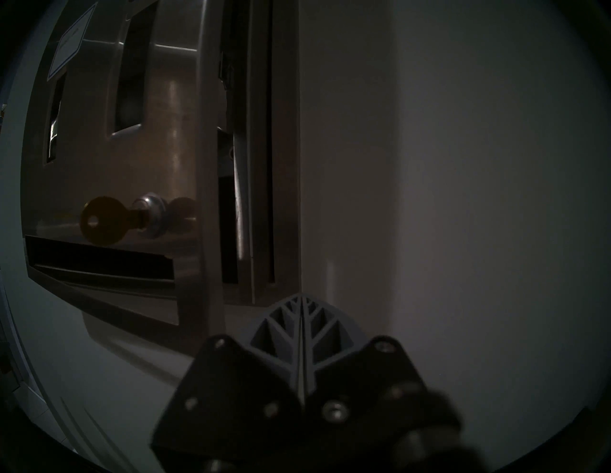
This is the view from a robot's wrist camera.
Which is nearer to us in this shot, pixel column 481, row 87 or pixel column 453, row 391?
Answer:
Pixel column 481, row 87
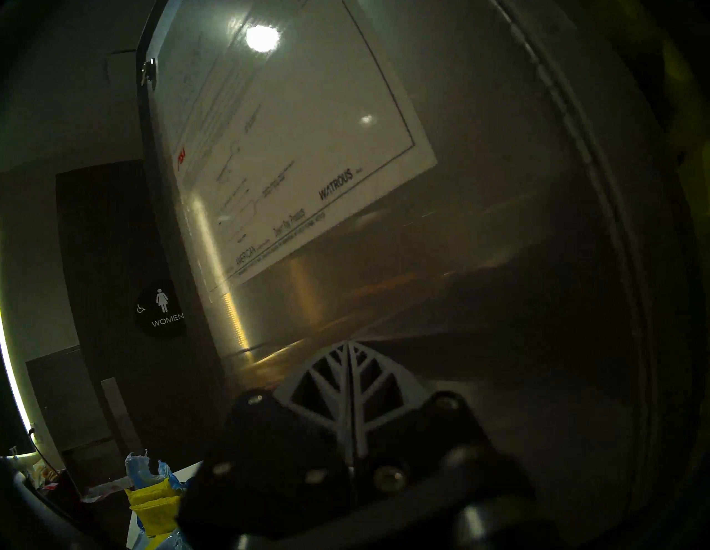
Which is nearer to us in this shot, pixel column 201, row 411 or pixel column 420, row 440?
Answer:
Pixel column 420, row 440
